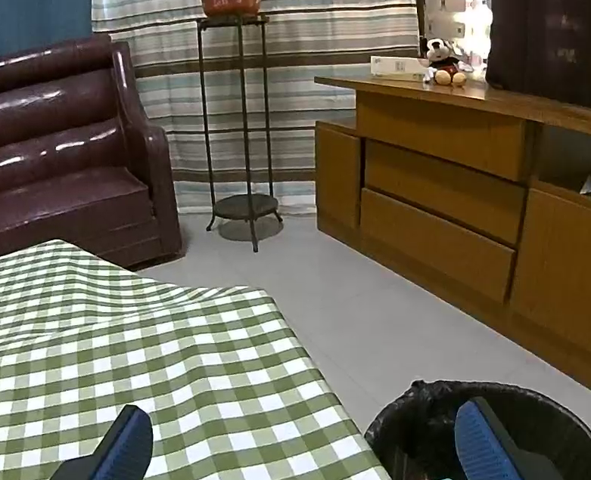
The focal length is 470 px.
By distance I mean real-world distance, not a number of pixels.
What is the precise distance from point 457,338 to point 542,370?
0.282m

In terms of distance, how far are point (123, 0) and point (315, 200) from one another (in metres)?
1.431

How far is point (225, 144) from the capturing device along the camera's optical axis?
2.098m

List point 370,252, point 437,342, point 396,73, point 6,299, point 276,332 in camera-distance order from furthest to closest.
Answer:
point 370,252, point 396,73, point 437,342, point 6,299, point 276,332

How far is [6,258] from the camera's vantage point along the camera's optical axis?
59.1cm

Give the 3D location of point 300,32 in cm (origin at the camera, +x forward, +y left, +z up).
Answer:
(199.9, -2.2, 96.6)

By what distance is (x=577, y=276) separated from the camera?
100.6cm

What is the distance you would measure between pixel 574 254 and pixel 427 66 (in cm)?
92.0

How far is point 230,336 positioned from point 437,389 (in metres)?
0.203

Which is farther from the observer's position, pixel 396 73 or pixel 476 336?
pixel 396 73

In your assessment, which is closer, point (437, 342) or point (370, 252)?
point (437, 342)

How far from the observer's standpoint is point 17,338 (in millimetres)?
388

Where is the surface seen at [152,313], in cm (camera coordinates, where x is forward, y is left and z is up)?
(40.6, 13.1, -6.5)

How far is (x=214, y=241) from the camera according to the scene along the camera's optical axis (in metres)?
2.035

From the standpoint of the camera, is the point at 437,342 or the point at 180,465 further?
the point at 437,342

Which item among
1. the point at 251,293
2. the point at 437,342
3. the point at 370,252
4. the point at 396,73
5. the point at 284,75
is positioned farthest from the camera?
the point at 284,75

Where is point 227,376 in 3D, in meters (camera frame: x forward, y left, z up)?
(0.319, 0.049, -0.097)

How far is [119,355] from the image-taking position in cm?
34.6

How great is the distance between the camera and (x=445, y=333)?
1331 millimetres

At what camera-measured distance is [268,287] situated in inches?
64.64

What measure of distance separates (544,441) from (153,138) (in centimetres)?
163.0

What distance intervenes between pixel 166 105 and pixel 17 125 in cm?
74.9

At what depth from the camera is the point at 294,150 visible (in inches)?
83.45
